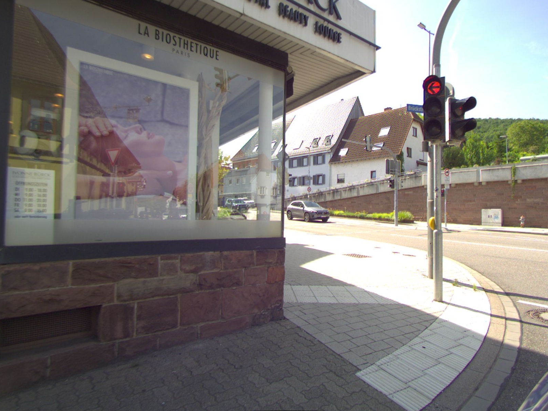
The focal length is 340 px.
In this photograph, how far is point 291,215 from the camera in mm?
27815

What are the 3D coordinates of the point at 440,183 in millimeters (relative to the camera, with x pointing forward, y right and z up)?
(29788, 14959, 1941)

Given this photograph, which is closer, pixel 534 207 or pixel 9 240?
pixel 9 240

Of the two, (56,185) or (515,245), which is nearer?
(56,185)

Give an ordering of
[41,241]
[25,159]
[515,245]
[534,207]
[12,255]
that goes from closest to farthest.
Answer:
[12,255] → [41,241] → [25,159] → [515,245] → [534,207]

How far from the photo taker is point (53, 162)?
3.26m

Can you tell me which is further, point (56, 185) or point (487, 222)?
point (487, 222)

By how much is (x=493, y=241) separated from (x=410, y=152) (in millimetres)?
30854

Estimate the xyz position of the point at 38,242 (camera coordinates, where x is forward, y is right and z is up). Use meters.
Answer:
(2.79, -1.87, -0.28)

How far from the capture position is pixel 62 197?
3.30 m

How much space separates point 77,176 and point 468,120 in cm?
477

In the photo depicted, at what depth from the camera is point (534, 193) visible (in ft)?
81.2

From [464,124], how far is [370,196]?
3270 centimetres

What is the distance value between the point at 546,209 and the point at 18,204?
30361 millimetres

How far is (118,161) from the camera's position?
3.59 metres

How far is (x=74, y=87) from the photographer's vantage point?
3362mm

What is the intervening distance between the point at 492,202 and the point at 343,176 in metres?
20.3

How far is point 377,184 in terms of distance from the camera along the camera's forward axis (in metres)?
35.5

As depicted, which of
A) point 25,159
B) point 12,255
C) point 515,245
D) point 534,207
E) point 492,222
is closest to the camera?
point 12,255

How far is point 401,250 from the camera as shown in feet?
33.1

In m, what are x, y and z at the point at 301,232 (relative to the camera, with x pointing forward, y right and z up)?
(17.22, 1.41, -1.32)

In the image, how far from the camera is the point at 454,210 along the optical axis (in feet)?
96.6

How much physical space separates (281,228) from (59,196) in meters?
16.3
